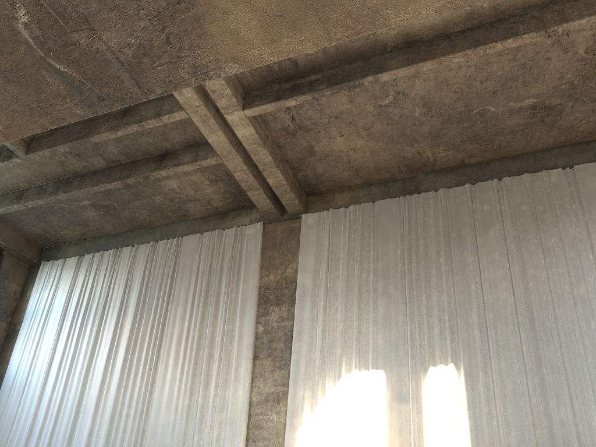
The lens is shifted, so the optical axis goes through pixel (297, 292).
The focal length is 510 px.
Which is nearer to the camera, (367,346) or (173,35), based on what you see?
(173,35)

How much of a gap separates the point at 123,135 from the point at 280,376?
6600mm

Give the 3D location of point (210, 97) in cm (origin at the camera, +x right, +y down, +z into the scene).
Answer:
(-179, -399, 1046)

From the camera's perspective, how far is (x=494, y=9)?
862cm

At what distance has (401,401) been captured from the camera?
32.6 feet

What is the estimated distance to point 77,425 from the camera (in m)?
12.7

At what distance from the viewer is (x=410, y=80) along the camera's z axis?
32.7 ft

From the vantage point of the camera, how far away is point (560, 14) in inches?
327

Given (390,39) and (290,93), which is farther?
(290,93)

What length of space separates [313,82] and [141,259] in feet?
24.0

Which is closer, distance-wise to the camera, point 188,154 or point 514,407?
point 514,407

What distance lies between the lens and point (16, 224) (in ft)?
50.7

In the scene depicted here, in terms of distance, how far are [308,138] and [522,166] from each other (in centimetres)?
484

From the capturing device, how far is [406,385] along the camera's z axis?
10091mm

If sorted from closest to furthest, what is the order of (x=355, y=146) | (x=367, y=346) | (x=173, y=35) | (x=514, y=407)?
(x=173, y=35) < (x=514, y=407) < (x=367, y=346) < (x=355, y=146)

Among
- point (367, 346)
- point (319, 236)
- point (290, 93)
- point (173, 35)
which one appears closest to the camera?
point (173, 35)

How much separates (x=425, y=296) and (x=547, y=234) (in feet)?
8.93

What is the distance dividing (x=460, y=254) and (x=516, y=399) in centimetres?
324

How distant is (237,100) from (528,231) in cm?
649

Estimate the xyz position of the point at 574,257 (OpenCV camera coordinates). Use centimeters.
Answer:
(538, -68, 996)

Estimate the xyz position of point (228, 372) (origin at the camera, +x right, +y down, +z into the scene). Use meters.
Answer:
(-1.60, 1.83, 11.77)

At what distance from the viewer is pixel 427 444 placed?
372 inches

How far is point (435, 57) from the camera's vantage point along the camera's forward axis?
8.93 meters
